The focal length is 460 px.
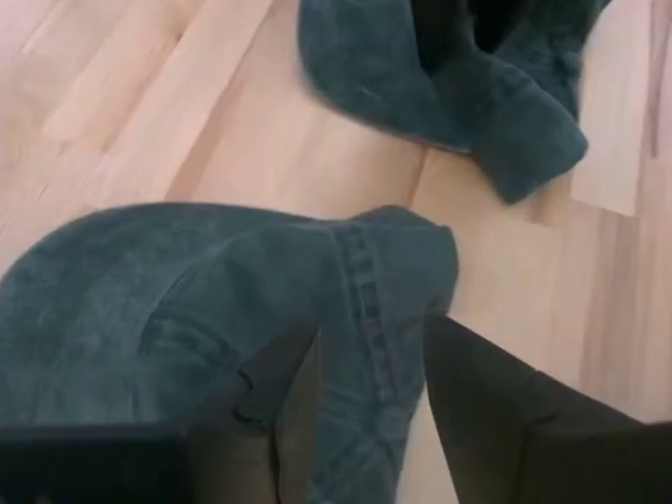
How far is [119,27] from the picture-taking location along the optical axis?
314 mm

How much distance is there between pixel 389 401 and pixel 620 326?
0.460 feet

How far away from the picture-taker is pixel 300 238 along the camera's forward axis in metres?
0.207

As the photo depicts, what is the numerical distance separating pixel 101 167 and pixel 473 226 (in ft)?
0.744

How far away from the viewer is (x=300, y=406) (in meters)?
0.075

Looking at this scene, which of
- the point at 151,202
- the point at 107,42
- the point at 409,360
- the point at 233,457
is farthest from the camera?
the point at 107,42

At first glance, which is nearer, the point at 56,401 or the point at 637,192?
the point at 56,401

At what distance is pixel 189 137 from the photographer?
0.283 meters

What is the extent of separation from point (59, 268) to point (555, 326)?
258 millimetres

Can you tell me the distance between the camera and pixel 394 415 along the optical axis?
8.86 inches

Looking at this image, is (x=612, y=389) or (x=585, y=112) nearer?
(x=612, y=389)

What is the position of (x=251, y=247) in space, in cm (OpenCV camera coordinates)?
(-3.9, -0.2, 20.7)

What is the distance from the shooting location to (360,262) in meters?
0.208

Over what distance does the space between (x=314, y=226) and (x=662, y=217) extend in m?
0.226

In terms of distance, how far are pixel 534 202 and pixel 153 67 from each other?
26.3 centimetres

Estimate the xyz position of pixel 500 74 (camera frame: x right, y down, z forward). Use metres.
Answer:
(0.092, -0.099, 0.253)

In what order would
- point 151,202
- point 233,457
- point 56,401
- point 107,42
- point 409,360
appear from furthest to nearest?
point 107,42
point 151,202
point 409,360
point 56,401
point 233,457

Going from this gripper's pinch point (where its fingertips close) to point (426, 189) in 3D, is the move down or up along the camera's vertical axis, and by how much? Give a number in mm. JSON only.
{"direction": "up", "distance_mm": 58}

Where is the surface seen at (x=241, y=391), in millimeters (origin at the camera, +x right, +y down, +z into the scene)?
(-14, 21, 67)

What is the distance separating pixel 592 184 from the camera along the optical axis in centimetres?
28.8

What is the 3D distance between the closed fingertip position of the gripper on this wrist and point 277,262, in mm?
104

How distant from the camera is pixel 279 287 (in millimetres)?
207

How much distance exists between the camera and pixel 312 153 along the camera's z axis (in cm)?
28.4

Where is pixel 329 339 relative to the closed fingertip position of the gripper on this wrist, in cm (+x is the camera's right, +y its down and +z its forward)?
(-1.3, 2.3, 11.2)

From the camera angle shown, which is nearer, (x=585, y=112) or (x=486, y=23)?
(x=486, y=23)

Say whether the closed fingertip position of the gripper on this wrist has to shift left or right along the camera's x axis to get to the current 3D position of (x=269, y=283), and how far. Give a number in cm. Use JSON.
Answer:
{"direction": "left", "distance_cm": 4.0}

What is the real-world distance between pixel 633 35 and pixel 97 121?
1.275ft
